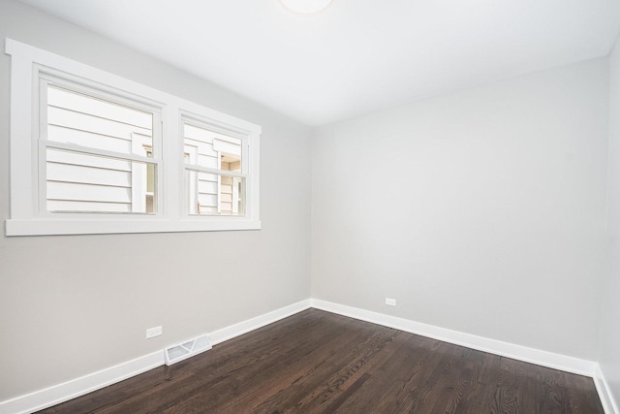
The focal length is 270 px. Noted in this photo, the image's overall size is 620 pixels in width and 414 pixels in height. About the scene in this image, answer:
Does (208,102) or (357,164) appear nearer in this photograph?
(208,102)

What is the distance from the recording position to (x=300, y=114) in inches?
144

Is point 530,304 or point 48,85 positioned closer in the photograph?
point 48,85

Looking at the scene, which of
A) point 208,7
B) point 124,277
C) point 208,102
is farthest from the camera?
point 208,102

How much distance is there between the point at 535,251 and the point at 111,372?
373cm

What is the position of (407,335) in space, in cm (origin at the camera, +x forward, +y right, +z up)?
(301, 110, -145)

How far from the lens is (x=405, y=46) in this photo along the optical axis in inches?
85.0

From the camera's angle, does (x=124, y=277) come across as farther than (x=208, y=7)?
Yes

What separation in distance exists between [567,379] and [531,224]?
1.28 metres

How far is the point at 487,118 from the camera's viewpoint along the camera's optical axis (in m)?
2.70

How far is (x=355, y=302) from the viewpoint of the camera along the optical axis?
3607 mm

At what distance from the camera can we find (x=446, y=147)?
9.66 ft

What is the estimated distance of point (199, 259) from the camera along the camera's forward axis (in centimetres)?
268

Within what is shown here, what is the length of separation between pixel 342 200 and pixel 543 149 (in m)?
2.19

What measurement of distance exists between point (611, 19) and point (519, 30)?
54 centimetres

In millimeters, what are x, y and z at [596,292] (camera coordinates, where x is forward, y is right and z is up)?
(2207, 2362, -703)

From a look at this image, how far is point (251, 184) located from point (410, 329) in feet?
8.32

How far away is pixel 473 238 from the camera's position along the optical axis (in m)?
2.76

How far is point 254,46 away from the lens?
2.19 metres

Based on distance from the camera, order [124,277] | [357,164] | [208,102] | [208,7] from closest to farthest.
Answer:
[208,7]
[124,277]
[208,102]
[357,164]

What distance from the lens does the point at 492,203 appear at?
266 centimetres

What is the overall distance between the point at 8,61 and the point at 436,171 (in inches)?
143

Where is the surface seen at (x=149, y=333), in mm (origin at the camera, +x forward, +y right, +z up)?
(2305, -1381, -1085)
